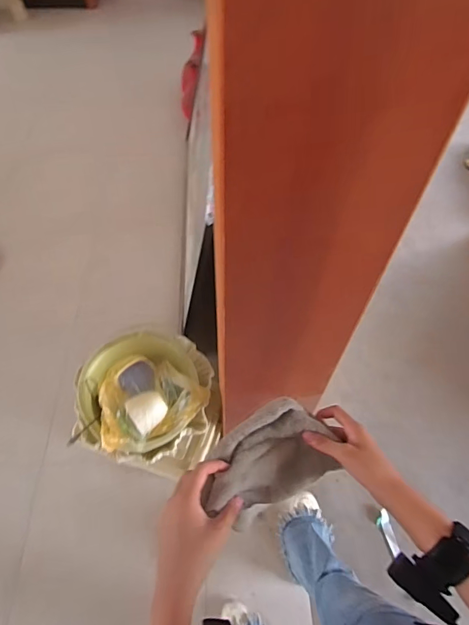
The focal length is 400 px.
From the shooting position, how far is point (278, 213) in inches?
22.77

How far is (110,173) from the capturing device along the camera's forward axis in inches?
75.51

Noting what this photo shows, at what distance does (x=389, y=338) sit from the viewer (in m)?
1.763

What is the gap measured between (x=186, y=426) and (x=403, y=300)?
1175 mm

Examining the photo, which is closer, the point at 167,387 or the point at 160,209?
the point at 167,387

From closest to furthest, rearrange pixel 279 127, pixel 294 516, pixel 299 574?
pixel 279 127
pixel 299 574
pixel 294 516

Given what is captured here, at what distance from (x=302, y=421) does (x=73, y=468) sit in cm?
123.7

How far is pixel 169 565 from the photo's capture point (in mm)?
402

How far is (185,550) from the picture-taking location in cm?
40.9

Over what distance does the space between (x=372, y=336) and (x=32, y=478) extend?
1479 millimetres

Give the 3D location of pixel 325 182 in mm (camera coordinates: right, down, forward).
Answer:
(122, -174, 540)

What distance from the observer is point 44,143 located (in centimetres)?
192.9

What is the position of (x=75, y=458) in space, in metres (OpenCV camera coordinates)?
(-0.583, 0.535, 1.479)

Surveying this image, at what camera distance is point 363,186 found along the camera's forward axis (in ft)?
1.783

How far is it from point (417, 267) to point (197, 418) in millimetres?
1406

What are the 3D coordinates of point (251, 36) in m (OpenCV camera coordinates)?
(0.015, -0.250, 0.362)

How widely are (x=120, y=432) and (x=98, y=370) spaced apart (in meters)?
0.205

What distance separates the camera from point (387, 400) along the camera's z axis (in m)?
1.637

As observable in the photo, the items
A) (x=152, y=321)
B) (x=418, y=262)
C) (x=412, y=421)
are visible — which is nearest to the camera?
(x=412, y=421)

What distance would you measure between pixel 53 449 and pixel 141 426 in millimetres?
612

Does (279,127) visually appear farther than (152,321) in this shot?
No

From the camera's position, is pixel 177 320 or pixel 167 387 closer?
pixel 167 387

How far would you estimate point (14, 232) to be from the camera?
192.5 cm
